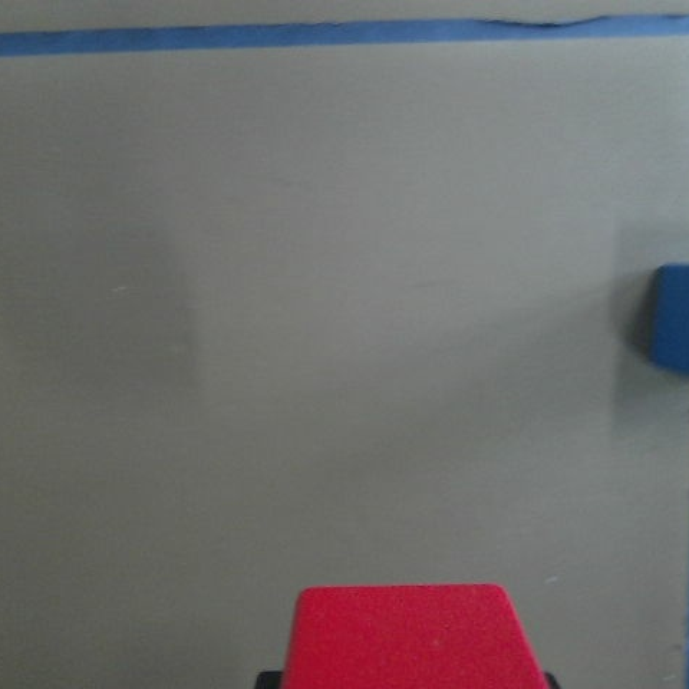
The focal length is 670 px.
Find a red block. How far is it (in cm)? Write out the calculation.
Pixel: (361, 638)
Endpoints: (292, 636), (524, 636)
Size in pixels = 524 - 292 = 232 px
True size ≈ 4.8 cm
Distance from the camera = focal length · true size / size in pixels = 670 · 4.8 / 232 = 13.9 cm
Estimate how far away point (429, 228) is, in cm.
31.5
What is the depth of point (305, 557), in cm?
32.7
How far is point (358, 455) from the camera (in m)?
0.324
